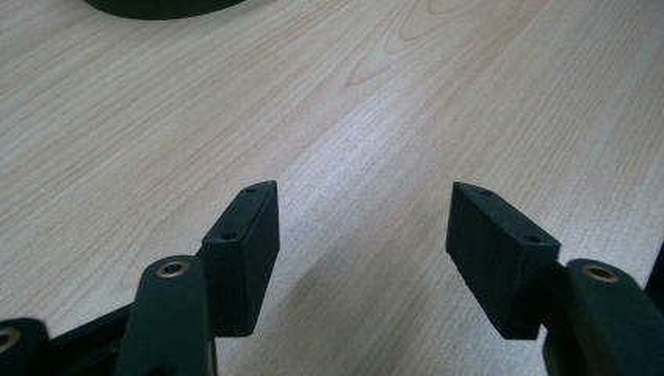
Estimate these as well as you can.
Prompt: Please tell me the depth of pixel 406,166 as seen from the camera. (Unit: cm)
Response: Its depth is about 14.3 cm.

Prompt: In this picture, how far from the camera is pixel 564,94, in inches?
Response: The depth is 6.4 in.

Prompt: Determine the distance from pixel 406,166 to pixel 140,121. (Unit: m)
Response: About 0.124 m.

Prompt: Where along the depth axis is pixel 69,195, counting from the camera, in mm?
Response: It's about 138 mm away.

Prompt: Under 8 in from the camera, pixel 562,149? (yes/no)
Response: yes

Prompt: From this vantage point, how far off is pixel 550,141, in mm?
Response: That's 148 mm.

